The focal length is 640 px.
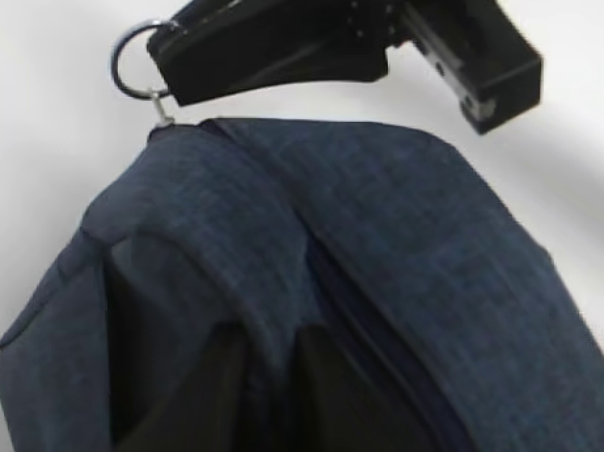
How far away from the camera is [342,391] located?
9.3 centimetres

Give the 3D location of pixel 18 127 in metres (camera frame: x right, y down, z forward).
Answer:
(-0.168, -0.058, 0.372)

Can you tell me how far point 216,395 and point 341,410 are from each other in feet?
0.056

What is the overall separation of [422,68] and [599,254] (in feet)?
0.572

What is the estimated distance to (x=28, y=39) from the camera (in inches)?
15.91

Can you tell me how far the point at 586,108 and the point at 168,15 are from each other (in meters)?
0.320

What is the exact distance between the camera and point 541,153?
467 mm

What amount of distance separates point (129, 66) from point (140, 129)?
5.3 centimetres

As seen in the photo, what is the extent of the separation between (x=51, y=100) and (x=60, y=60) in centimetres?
3.3

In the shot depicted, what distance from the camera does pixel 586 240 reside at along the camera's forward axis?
0.436 meters

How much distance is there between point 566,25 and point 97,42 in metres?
0.384

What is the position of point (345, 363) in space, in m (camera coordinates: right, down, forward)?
(0.007, 0.021, 0.102)

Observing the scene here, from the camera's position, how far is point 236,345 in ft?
0.348

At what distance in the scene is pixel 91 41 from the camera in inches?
16.41

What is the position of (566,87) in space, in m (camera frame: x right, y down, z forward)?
(0.203, -0.108, 0.510)

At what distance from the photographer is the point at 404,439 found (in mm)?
82

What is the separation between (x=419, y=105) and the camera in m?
0.462

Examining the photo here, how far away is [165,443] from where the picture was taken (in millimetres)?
78
